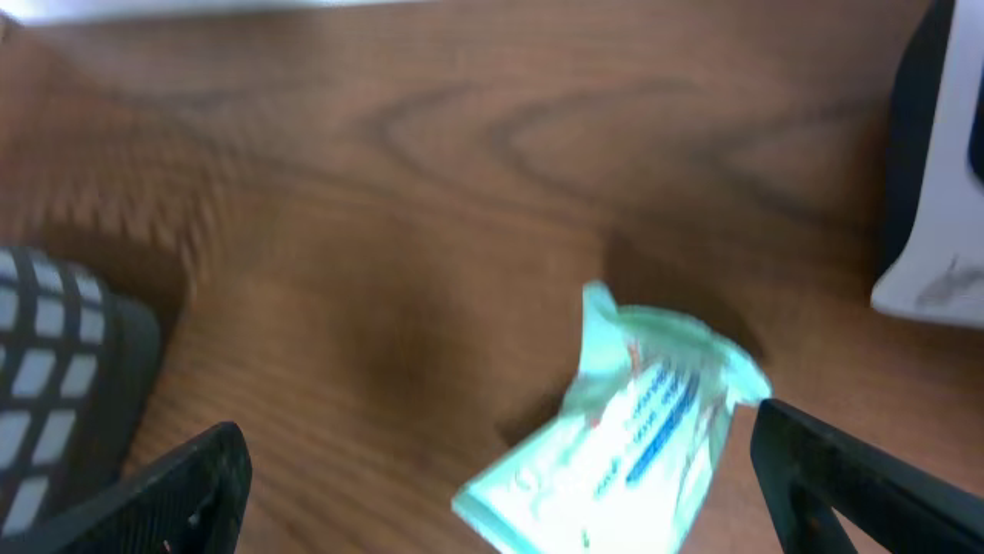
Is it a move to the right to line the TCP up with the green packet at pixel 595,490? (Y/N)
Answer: Y
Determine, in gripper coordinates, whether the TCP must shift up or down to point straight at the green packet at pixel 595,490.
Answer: down
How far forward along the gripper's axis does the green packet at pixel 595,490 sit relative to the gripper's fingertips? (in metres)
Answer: 0.061
